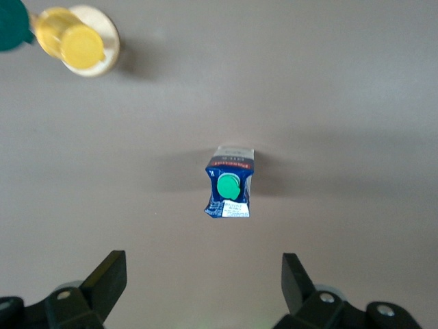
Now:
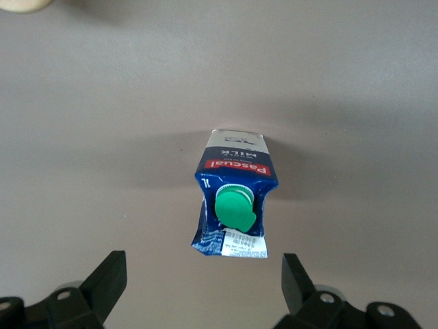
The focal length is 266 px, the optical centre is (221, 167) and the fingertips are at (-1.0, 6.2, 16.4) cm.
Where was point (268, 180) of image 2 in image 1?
[248, 170]
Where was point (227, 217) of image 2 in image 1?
[224, 192]
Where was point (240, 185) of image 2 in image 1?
[231, 173]
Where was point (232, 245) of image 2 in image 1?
[228, 210]
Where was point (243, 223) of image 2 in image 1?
[233, 194]
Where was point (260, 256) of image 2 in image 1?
[245, 215]
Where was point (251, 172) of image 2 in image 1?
[238, 167]
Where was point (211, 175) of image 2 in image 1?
[215, 169]
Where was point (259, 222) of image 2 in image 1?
[243, 193]
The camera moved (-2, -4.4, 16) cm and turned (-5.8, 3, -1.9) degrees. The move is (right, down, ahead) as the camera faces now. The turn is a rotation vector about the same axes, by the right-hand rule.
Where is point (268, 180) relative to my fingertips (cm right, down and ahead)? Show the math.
In image 1: (248, 170)
Lens distortion: small
Without the rotation = (248, 170) rotated by (5.8, -3, 1.9) degrees = (234, 144)
Shift in y = 144 − 180 = -36 px
Pixels from centre = 144 − 167 = -23 px
Depth = (focal length × move down − pixels from centre × move ahead) / shift = (266 × (-4.4) − (-23) × 16) / (-36) = (-1170.4 − (-368)) / (-36) = -802.4 / (-36) = 22.3 cm
Right of the camera = (x − centre x) × depth / focal length = (268 − 221) × 22.3 / 266 = 3.9 cm
Down from the camera = (y − centre y) × depth / focal length = (180 − 167) × 22.3 / 266 = 1.1 cm
From the fingertips = (right, down, depth) − fingertips = (3.9, 1.1, 22.3) − (-1.0, 6.2, 16.4) = (4.9, -5.1, 5.9) cm
Between the fingers? no
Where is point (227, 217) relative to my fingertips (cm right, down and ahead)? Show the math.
In image 1: (224, 192)
Lens distortion: small
Without the rotation = (224, 192) rotated by (5.8, -3, 1.9) degrees = (210, 165)
Shift in y = 165 − 217 = -52 px
Pixels from centre = 165 − 167 = -2 px
Depth = (focal length × move down − pixels from centre × move ahead) / shift = (266 × (-4.4) − (-2) × 16) / (-52) = (-1170.4 − (-32)) / (-52) = -1138.4 / (-52) = 21.9 cm
Right of the camera = (x − centre x) × depth / focal length = (227 − 221) × 21.9 / 266 = 0.5 cm
Down from the camera = (y − centre y) × depth / focal length = (217 − 167) × 21.9 / 266 = 4.1 cm
From the fingertips = (right, down, depth) − fingertips = (0.5, 4.1, 21.9) − (-1.0, 6.2, 16.4) = (1.5, -2.1, 5.5) cm
Between the fingers? no
